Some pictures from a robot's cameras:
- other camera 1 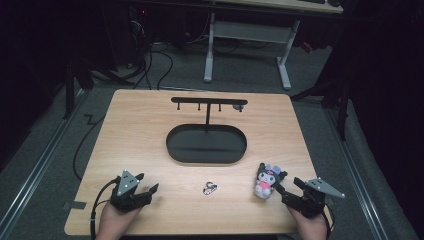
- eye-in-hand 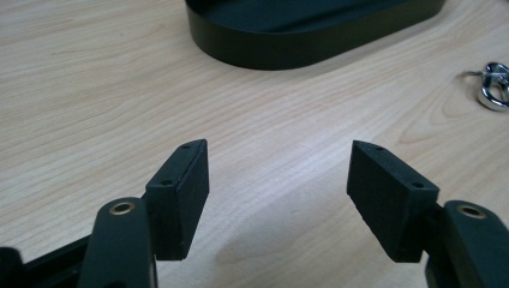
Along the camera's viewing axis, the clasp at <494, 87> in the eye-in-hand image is 18.9 cm out.
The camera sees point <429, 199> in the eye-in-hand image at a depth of 6.7 cm.
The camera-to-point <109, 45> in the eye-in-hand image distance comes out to 23.0 cm.
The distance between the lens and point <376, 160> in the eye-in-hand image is 8.4 cm.
